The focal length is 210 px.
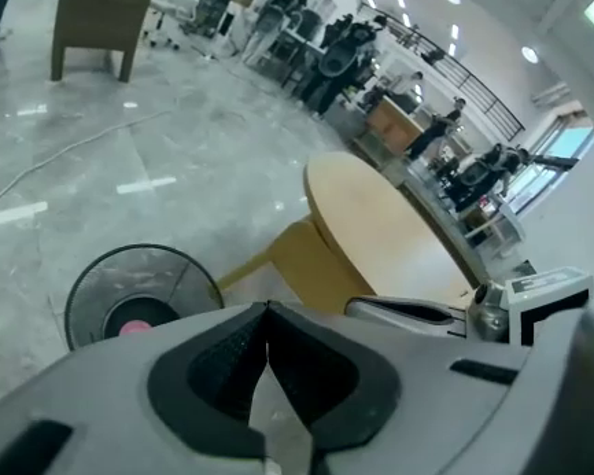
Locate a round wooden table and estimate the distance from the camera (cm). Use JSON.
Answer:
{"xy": [391, 228], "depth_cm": 42.7}

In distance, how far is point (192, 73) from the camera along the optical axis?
1.27 meters

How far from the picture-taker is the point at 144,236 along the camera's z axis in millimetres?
518

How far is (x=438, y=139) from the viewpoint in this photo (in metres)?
3.42

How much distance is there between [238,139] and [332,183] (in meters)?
0.95

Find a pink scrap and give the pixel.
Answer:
(133,327)

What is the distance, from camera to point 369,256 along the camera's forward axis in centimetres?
31.1

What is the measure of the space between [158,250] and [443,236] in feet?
9.18

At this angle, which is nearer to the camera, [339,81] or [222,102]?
[222,102]

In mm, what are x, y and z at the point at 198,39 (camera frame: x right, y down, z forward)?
(-1432, -3050, 2085)

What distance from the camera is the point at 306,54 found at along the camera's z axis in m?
2.45

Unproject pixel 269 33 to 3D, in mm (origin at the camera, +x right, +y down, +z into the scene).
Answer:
(-268, -2789, 2035)

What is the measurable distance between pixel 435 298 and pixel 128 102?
1405mm

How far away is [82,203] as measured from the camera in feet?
1.37

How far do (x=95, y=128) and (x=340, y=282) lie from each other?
1022 millimetres

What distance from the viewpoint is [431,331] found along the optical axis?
14.3 cm

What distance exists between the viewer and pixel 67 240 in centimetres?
35.6

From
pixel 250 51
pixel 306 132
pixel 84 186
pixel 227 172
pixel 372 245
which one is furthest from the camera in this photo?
pixel 250 51

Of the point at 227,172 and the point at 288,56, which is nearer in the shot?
the point at 227,172

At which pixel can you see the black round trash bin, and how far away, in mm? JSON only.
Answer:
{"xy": [143, 293], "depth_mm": 446}
